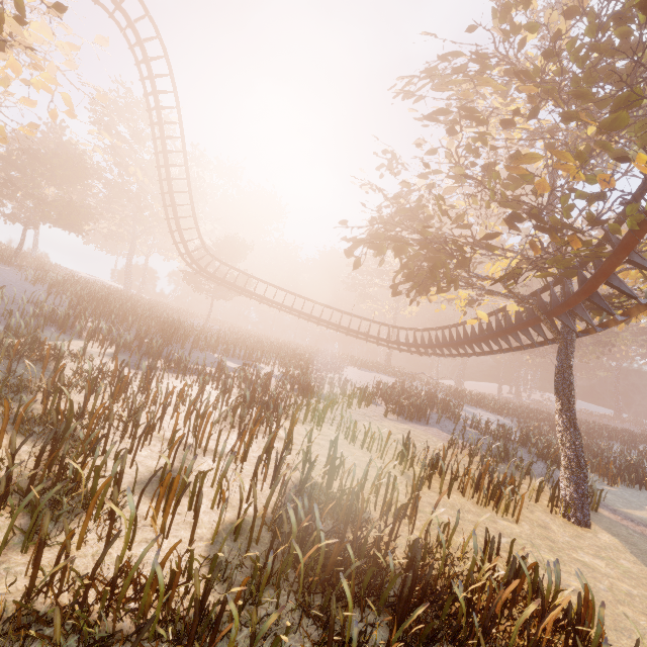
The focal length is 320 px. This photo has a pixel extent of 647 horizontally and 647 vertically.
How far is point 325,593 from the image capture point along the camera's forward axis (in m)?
5.03

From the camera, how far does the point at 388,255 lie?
1839 inches

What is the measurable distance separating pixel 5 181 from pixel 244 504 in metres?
37.2

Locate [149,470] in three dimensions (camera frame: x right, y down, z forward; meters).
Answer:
(-3.74, 3.15, 6.93)

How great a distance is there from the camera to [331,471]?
788 centimetres

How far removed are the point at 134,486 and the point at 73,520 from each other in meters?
1.05

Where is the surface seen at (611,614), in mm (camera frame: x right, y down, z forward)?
(5696, 5756, 6406)

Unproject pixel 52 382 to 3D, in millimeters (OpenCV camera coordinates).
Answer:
(-7152, 1558, 8523)

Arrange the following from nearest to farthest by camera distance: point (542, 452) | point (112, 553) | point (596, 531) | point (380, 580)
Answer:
point (112, 553) < point (380, 580) < point (596, 531) < point (542, 452)

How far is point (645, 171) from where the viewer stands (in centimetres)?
670

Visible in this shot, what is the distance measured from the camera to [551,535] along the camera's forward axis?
9.18 m

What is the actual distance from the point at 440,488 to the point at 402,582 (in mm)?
5117

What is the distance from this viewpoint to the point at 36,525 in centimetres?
433

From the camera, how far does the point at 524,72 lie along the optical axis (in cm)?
899

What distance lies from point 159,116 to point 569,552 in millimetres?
29897

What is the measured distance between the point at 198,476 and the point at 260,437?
15.0ft

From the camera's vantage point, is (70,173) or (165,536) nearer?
(165,536)

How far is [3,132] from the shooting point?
732 centimetres

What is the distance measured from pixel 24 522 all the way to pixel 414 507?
7307mm

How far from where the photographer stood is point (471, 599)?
5.14 metres

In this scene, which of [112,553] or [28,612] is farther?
[112,553]

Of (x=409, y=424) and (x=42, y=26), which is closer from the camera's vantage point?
(x=42, y=26)

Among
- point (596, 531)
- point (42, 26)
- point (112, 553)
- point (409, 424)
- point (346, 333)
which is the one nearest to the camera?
point (112, 553)
